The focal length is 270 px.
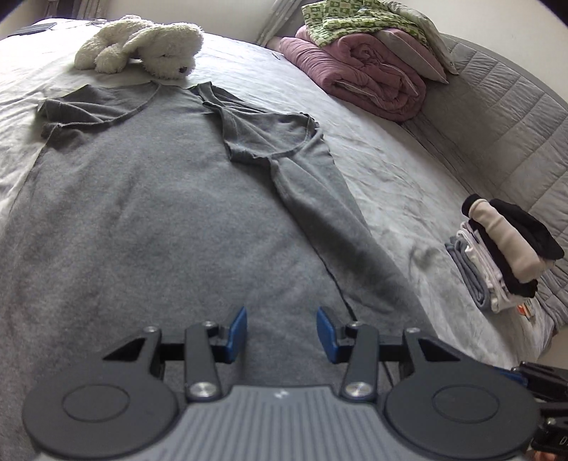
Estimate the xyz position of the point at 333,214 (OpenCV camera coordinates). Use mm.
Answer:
(52, -35, 259)

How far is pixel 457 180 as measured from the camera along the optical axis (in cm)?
80.3

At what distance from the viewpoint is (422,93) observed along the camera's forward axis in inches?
35.77

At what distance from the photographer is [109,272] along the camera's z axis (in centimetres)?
14.7

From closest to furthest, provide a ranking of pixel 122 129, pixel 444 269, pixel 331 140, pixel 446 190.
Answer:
pixel 122 129 < pixel 444 269 < pixel 331 140 < pixel 446 190

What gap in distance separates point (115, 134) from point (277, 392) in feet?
0.965

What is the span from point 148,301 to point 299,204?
16.8 cm

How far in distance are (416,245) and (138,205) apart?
34.5 centimetres

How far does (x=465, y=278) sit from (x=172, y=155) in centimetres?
46.4

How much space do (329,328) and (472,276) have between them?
384 mm

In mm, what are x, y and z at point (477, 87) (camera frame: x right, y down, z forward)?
(860, -711, 749)

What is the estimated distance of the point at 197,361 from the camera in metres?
0.069

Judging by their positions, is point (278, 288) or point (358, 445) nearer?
point (358, 445)

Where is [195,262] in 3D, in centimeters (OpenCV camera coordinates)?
(-6.0, 0.9, 18.1)

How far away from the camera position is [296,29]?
1696 mm

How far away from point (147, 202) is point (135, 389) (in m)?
0.177

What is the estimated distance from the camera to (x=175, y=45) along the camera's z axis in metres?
0.345

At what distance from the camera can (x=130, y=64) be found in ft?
1.235

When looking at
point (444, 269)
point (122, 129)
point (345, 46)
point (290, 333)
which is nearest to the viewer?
point (290, 333)

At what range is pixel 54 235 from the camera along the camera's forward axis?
13.9cm

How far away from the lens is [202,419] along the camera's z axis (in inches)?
1.82

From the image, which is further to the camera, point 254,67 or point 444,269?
point 254,67

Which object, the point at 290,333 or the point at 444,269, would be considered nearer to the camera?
the point at 290,333
